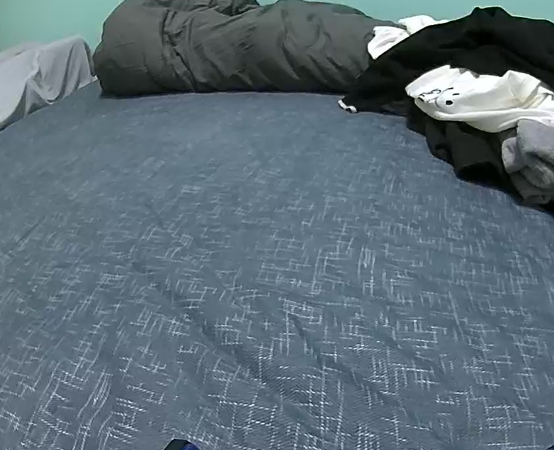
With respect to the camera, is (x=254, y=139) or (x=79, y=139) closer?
(x=254, y=139)

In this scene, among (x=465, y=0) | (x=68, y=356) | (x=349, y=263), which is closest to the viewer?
(x=68, y=356)

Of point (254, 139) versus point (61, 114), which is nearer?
point (254, 139)

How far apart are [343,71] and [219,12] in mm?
342

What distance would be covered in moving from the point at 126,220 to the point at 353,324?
0.726ft

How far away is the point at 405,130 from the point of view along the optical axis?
1.824ft

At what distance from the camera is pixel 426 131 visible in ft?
1.661

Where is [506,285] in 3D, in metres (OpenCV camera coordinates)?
(0.157, 0.037, 0.247)

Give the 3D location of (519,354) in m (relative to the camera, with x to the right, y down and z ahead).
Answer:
(0.136, 0.070, 0.191)

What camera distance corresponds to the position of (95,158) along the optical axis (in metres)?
0.496

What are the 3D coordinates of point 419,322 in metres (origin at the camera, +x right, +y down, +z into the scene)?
(0.081, 0.055, 0.218)

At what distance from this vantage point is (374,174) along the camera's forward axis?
1.315ft

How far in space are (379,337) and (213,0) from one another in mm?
874

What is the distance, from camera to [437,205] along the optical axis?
13.65 inches

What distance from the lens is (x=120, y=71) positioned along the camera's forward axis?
751 mm

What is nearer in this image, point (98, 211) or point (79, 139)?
point (98, 211)

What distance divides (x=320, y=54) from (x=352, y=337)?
594 mm

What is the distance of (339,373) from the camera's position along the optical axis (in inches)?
7.39

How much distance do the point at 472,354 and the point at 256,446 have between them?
0.127 m

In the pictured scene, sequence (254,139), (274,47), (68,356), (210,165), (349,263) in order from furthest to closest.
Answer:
(274,47), (254,139), (210,165), (349,263), (68,356)

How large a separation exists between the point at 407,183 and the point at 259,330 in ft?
0.790

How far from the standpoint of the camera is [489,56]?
0.460 m

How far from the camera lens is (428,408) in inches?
6.57
